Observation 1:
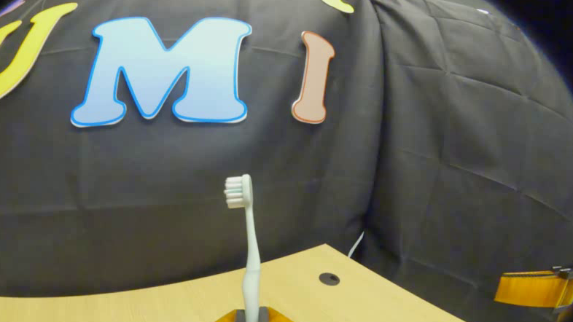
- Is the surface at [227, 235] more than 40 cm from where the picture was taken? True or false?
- True.
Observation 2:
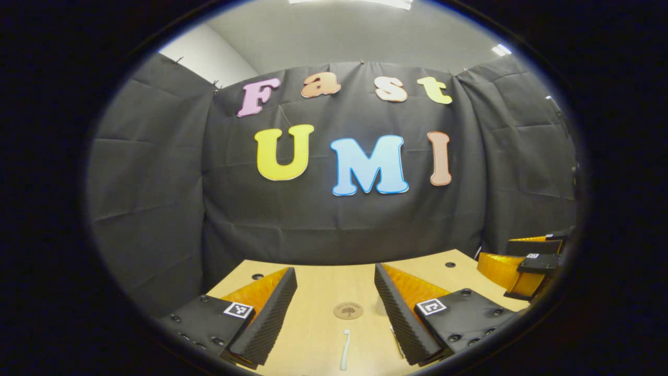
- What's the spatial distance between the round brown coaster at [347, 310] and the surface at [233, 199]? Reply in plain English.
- I'd say 60.9 cm.
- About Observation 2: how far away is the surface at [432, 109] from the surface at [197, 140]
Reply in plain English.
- About 112.1 cm.
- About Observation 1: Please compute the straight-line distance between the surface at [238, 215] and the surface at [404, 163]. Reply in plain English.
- Best guess: 75.4 cm.
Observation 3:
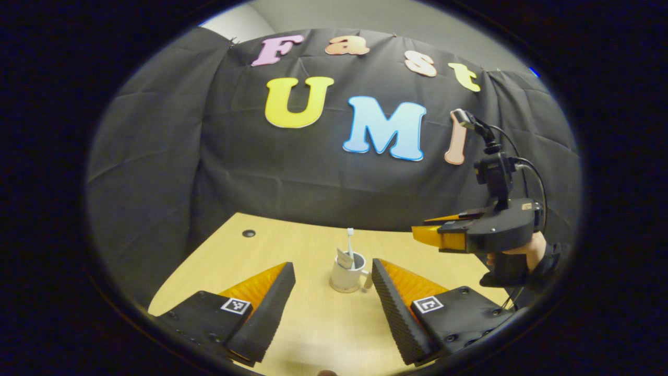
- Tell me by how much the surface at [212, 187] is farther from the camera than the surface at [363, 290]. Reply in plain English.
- Close to 37.6 cm.
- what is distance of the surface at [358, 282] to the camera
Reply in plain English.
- I'd say 46.2 cm.
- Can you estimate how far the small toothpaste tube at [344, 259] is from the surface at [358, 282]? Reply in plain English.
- The distance is about 17.7 cm.
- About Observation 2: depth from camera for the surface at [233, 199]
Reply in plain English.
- It's about 59.8 cm away.
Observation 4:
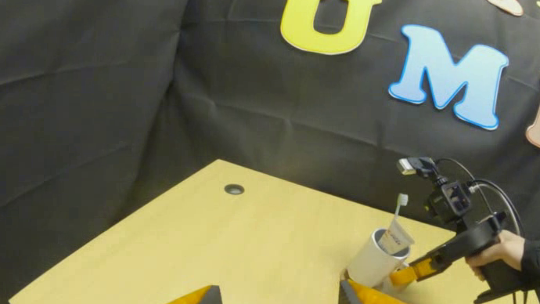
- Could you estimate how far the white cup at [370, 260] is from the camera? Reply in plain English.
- Depth: 39.0 cm.
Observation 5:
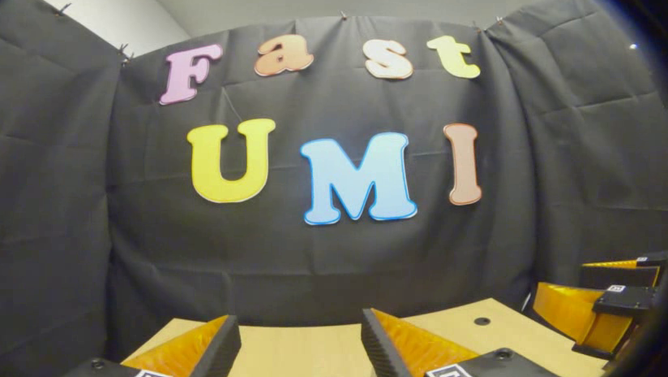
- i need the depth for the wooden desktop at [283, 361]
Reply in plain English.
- Maybe 37.9 cm.
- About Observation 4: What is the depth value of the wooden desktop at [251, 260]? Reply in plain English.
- It's 47.2 cm away.
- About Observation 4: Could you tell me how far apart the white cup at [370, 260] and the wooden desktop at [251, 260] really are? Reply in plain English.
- My estimate is 24.1 cm.
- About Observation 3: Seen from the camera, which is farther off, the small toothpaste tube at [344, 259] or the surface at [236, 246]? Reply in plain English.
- Looks like the surface at [236, 246].
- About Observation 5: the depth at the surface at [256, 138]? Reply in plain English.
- The surface at [256, 138] sits about 63.9 cm away.
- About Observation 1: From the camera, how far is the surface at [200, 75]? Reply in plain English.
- Approximately 46.3 cm.
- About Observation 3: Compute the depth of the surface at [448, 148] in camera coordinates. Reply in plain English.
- About 73.2 cm from the camera.
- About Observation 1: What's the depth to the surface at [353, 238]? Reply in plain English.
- The surface at [353, 238] sits about 102.2 cm away.
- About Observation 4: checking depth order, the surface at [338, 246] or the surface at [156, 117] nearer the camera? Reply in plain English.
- The surface at [338, 246] is nearer.
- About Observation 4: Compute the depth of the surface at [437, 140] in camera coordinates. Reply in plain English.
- Estimated at 70.5 cm.
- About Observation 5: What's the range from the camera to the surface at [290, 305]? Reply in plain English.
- About 61.1 cm from the camera.
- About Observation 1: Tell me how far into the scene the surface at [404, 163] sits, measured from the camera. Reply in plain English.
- Roughly 93.6 cm.
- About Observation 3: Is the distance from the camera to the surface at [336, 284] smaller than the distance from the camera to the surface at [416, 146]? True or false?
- True.
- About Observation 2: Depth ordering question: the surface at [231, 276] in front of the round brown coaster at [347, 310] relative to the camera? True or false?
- False.
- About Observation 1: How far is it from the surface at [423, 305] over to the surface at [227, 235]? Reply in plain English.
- Straight line: 60.0 cm.
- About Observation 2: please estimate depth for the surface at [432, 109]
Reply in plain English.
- Maybe 57.1 cm.
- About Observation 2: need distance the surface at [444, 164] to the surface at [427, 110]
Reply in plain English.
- It comes to 28.8 cm.
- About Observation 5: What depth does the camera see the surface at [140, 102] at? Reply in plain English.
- The depth is 60.3 cm.
